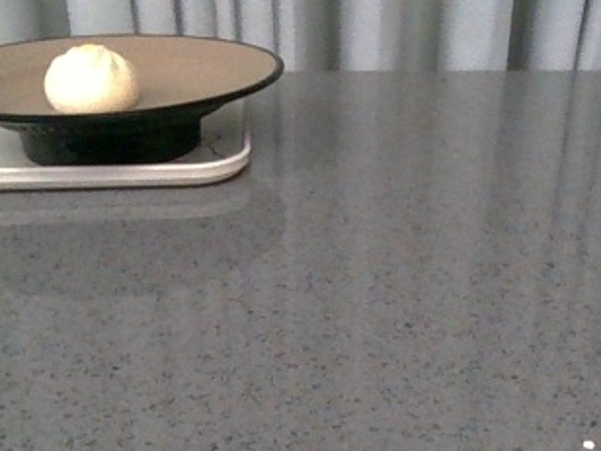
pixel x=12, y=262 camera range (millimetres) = 366
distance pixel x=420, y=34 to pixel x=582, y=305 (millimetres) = 467
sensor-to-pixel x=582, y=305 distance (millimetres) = 325
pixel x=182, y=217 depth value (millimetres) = 414
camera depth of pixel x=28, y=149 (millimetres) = 495
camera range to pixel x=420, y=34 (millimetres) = 742
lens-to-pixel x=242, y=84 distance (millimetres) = 523
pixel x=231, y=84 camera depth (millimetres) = 533
